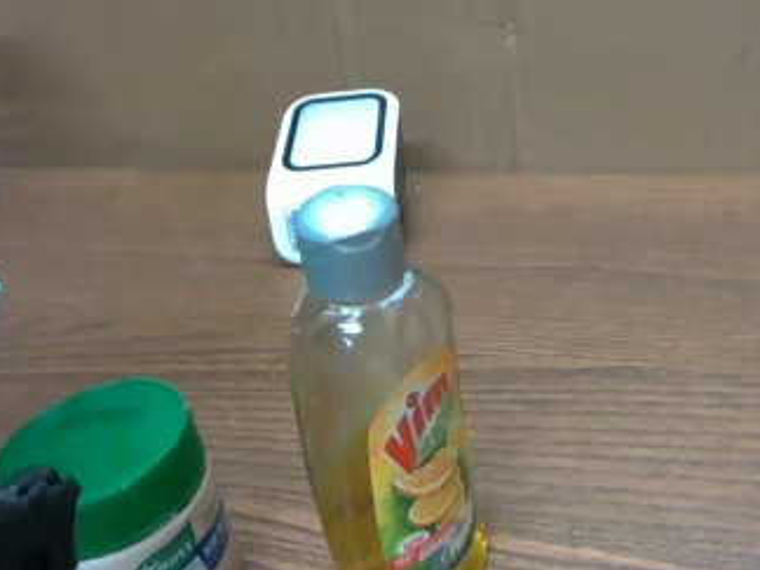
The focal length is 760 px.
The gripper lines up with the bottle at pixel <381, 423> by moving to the left.
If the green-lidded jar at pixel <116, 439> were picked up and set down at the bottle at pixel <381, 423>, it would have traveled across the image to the right.
